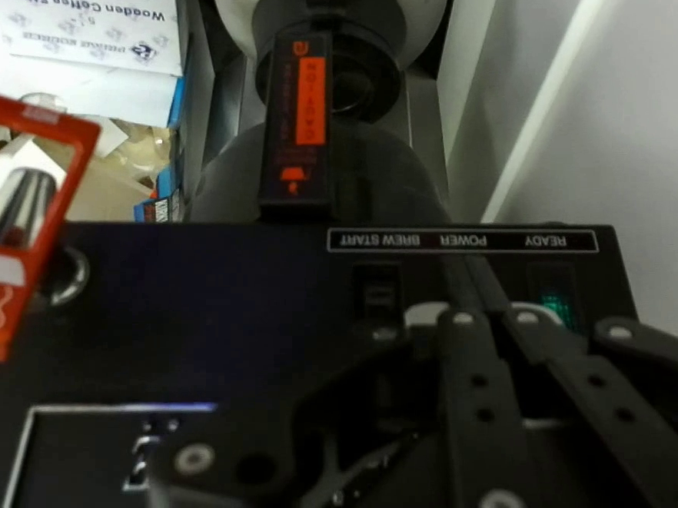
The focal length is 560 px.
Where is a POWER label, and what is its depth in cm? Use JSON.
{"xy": [463, 240], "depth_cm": 19.5}
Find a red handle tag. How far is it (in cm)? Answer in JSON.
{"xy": [16, 231], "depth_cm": 13.6}
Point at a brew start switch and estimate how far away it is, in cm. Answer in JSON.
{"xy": [377, 293], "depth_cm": 18.3}
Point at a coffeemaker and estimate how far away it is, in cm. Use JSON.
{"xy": [201, 316], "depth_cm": 17.6}
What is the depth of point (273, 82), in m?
0.216
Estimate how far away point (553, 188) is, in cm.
42.3
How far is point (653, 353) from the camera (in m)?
0.113
